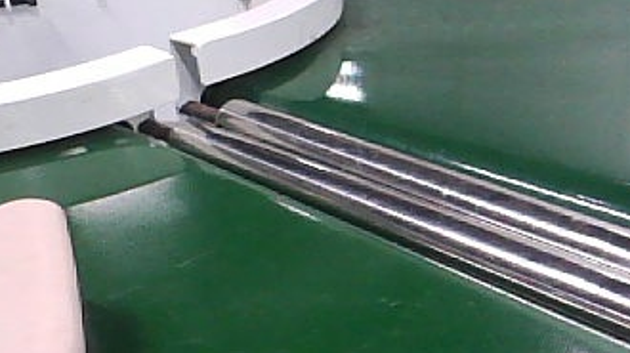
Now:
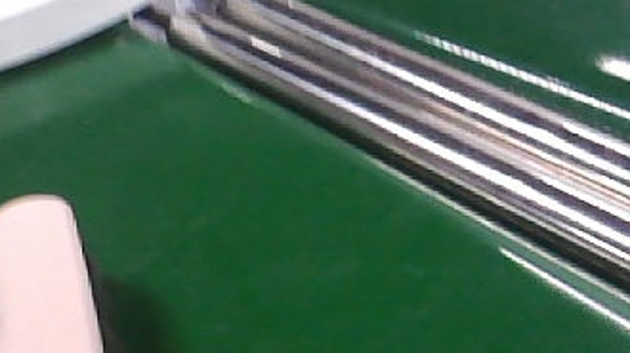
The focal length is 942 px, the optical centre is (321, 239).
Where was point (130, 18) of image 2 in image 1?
[134, 126]
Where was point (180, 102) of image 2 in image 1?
[175, 180]
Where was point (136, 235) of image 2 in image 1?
[122, 273]
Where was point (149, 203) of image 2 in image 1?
[138, 250]
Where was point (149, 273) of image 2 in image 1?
[131, 301]
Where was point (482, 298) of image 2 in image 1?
[452, 323]
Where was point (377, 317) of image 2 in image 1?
[350, 336]
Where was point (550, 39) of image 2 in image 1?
[522, 147]
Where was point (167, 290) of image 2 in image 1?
[146, 314]
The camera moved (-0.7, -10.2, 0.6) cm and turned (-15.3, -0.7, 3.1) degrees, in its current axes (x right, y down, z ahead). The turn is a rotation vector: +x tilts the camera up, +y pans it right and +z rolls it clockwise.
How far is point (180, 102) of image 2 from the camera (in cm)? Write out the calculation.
Same point in image 1: (175, 180)
Lens distortion: small
Corrected for the turn = (175, 180) rotated by (15.3, 0.7, -3.1) degrees = (169, -74)
Parallax in y = -74 - 102 = -176 px
Pixels from centre = -74 - 239 = -313 px
Depth = (focal length * move down - pixels from centre * move ahead) / parallax = (942 * (-10.2) - (-313) * 0.6) / (-176) = (-9608.4 - (-187.8)) / (-176) = -9420.6 / (-176) = 53.5 cm
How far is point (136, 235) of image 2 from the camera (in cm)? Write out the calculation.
Same point in image 1: (122, 273)
Lens distortion: small
Corrected for the turn = (122, 273) rotated by (15.3, 0.7, -3.1) degrees = (124, 29)
Parallax in y = 29 - 235 = -206 px
Pixels from centre = 29 - 239 = -210 px
Depth = (focal length * move down - pixels from centre * move ahead) / parallax = (942 * (-10.2) - (-210) * 0.6) / (-206) = (-9608.4 - (-126)) / (-206) = -9482.4 / (-206) = 46.0 cm
